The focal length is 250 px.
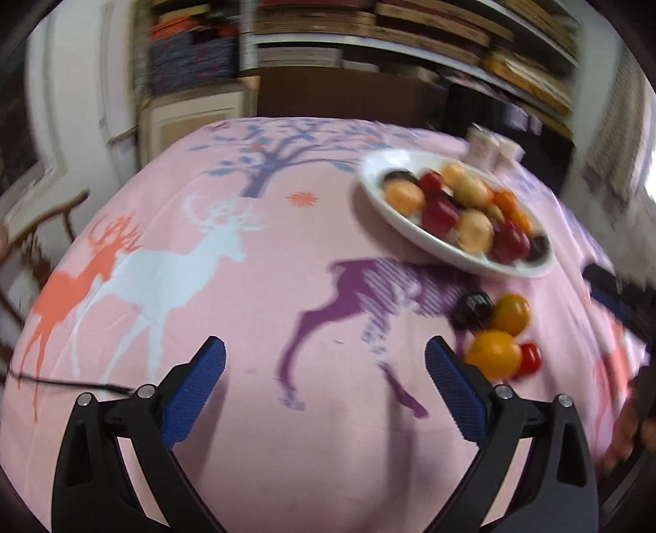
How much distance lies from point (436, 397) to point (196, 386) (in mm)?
135

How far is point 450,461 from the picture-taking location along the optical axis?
101mm

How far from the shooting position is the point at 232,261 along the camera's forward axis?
199mm

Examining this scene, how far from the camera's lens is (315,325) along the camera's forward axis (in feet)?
0.546

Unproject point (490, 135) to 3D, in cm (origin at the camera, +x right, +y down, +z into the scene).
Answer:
(33.2, -26.9, 36.9)

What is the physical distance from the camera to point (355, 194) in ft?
0.935

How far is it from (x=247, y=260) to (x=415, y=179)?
8.04 inches

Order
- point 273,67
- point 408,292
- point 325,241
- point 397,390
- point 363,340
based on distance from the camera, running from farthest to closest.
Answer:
1. point 273,67
2. point 325,241
3. point 408,292
4. point 363,340
5. point 397,390

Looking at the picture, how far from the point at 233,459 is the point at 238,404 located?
3.4 centimetres

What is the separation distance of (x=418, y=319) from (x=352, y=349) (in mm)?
56

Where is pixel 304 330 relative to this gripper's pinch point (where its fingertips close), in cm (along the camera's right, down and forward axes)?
(-1.2, 0.5, 3.2)

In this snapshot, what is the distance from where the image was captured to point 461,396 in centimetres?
7.3

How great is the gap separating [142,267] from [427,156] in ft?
1.285

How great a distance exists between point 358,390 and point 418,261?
0.129 metres

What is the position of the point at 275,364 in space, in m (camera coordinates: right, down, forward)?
(-0.029, 0.057, 0.144)

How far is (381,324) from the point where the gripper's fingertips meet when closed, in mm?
57

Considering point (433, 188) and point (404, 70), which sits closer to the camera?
point (433, 188)

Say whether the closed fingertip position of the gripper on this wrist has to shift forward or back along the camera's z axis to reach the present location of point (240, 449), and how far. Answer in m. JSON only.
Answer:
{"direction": "back", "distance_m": 0.026}

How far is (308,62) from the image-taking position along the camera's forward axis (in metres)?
0.877

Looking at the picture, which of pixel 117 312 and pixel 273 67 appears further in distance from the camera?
pixel 273 67

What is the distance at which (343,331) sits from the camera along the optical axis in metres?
0.164

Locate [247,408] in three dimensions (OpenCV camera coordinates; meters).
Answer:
(-0.043, 0.078, 0.122)

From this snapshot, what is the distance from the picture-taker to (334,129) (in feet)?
1.569

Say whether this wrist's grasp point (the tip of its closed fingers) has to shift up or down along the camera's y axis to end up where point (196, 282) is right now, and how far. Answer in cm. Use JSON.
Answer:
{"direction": "up", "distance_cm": 2.5}

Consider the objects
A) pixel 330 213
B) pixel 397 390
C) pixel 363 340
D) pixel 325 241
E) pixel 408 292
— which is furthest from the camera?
pixel 330 213

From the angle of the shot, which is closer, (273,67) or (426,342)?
(426,342)

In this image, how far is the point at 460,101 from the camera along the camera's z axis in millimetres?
824
